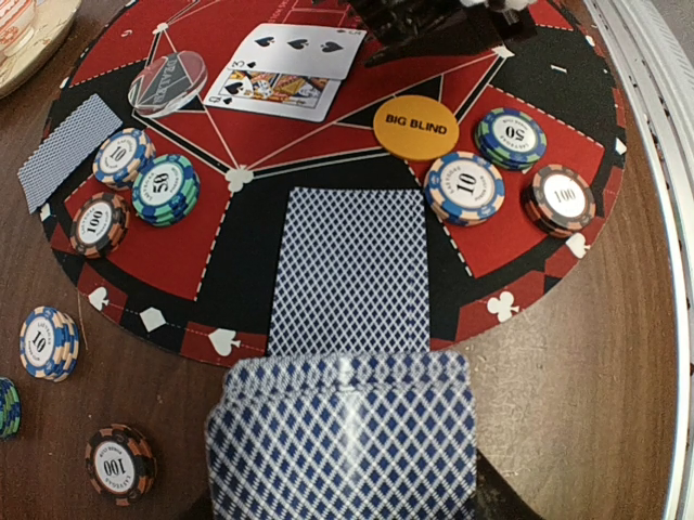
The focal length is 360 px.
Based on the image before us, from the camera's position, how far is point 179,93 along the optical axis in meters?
0.20

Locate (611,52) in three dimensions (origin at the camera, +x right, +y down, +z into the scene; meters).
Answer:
(0.227, -0.195, 0.231)

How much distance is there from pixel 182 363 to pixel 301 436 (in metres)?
0.12

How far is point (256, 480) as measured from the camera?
6.1 centimetres

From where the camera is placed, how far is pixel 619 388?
0.490 feet

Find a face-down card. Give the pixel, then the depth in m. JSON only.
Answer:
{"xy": [351, 270], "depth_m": 0.167}

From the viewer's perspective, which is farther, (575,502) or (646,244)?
(646,244)

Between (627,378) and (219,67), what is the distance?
321mm

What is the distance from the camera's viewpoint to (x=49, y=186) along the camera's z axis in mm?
191

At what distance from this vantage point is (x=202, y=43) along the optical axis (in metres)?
0.23

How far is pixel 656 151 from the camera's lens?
197 millimetres

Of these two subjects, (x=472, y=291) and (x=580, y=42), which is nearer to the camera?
(x=472, y=291)

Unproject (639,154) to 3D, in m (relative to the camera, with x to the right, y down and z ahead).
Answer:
(0.198, -0.082, 0.195)

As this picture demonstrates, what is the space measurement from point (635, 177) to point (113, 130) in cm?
35.7

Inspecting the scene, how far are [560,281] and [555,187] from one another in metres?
0.05

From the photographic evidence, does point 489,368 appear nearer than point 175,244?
Yes

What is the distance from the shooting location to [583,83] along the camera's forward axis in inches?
8.33

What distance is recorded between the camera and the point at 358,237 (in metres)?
0.17
